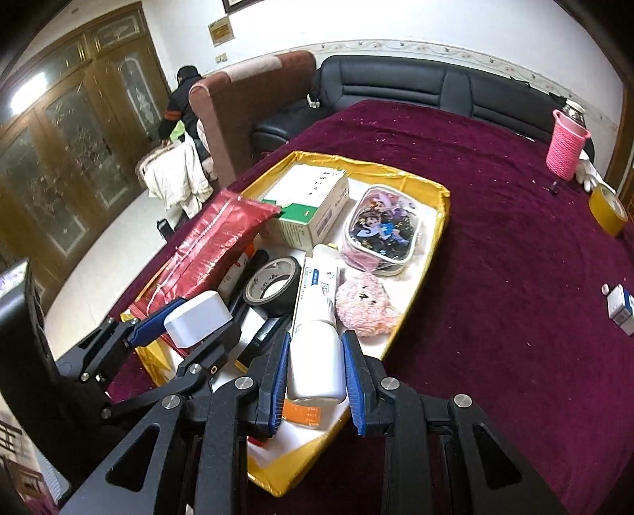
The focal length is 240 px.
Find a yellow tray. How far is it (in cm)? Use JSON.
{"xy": [287, 469], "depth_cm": 11.0}
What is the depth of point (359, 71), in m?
1.090
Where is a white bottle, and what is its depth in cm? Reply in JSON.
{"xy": [316, 381], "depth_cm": 9.5}
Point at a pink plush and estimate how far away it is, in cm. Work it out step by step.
Pixel: (364, 306)
Endpoints: (348, 280), (379, 334)
Span in the image = √((379 − 348)² + (334 − 280)²) = 62 px
Physical span ≈ 4.9 cm
Depth = focal length × physical span / span in the image = 240 × 4.9 / 62 = 19.0 cm
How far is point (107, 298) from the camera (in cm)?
132.0
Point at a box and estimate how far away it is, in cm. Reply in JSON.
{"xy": [311, 195], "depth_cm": 24.4}
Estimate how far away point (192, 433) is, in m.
0.063
